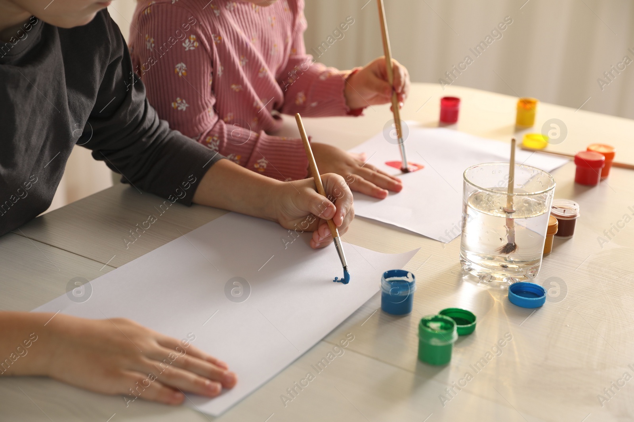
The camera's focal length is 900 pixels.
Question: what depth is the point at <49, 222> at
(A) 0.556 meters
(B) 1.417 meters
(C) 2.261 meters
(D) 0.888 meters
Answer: (D)

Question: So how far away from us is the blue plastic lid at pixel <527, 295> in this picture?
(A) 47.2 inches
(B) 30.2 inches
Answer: (B)

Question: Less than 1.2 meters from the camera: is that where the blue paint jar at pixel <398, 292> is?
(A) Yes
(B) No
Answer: (A)

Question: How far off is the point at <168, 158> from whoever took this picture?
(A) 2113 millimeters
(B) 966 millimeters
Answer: (B)

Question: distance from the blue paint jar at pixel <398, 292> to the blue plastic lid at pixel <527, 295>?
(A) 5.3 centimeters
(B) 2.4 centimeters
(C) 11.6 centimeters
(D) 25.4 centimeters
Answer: (C)

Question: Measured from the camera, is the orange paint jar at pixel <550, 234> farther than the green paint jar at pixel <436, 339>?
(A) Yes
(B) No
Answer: (A)

